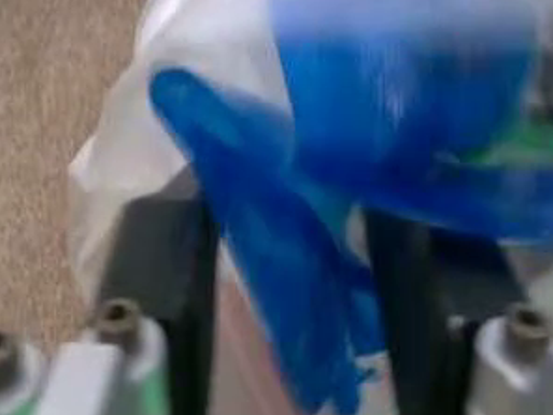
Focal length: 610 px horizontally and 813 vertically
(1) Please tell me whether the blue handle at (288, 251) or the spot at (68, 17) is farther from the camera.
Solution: The spot at (68, 17).
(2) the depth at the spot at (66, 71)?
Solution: About 48.5 cm.
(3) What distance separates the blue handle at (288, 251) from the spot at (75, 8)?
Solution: About 44.5 cm.
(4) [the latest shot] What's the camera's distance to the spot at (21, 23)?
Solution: About 50.0 cm.
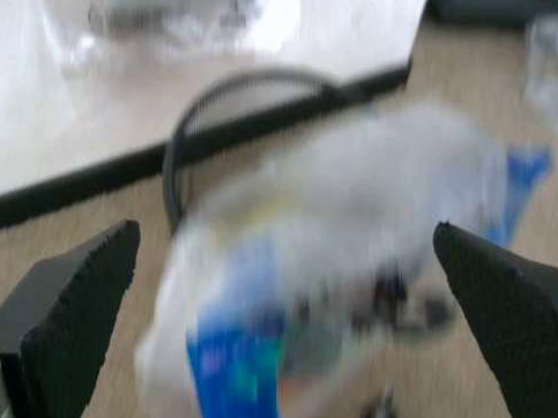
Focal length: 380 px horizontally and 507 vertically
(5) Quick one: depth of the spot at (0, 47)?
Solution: About 44.1 cm.
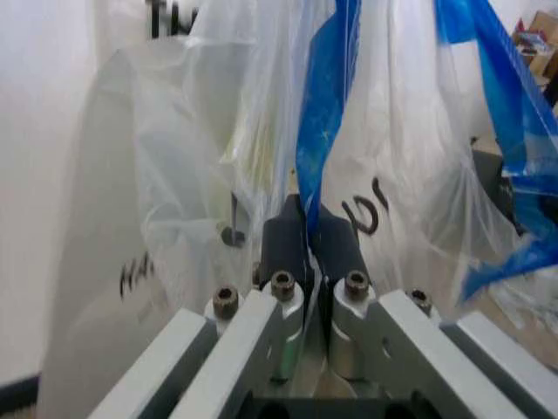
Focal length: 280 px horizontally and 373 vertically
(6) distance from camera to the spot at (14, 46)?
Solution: About 25.2 cm.
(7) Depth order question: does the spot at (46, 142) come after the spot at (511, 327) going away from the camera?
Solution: No.
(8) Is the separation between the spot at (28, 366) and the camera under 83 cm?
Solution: Yes.
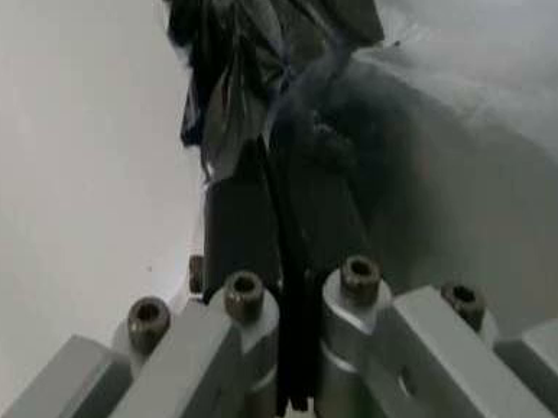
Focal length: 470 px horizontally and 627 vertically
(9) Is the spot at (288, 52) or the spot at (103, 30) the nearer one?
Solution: The spot at (288, 52).
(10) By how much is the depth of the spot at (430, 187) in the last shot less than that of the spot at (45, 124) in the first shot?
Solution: 31.9 cm.
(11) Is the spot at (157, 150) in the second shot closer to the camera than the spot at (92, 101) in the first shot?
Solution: No.
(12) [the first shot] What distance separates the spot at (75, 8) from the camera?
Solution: About 51.2 cm.
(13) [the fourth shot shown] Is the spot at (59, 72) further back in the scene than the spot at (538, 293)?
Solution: Yes.
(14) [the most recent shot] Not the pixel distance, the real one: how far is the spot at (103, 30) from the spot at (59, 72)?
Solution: About 3.9 cm.
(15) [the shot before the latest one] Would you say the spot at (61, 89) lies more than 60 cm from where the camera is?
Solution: No.
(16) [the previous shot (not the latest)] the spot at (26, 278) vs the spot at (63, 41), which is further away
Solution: The spot at (26, 278).
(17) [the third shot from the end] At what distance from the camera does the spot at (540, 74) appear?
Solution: About 96.6 cm.
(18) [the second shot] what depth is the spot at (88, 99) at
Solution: About 53.0 cm.
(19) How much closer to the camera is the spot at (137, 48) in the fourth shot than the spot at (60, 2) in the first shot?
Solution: 31.2 cm.
